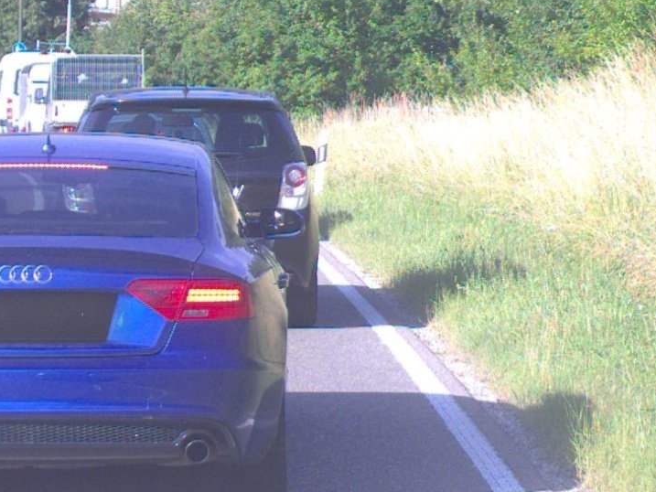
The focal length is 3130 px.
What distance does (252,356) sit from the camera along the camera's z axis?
10.8m

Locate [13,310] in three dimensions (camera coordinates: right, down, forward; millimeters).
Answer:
(-1073, 218, 10733)

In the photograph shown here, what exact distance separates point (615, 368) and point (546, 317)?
325 centimetres

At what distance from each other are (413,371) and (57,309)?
23.6ft

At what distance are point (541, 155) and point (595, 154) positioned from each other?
5.25 m

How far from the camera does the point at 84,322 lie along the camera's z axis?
35.5ft

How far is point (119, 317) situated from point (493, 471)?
2.76m

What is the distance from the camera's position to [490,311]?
20.3 meters

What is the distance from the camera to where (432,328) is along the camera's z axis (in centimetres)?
2125

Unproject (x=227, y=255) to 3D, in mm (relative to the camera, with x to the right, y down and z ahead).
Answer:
(-352, 32, 10956)

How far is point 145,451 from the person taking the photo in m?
10.7

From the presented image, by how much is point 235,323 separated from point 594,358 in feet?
18.7

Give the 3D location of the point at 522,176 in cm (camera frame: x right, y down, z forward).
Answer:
(220, -78, 3533)

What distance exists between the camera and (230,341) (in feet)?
35.3

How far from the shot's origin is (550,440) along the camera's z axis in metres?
14.4

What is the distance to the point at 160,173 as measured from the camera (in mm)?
11454

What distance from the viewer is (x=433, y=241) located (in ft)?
96.8

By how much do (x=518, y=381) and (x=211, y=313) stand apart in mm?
6515
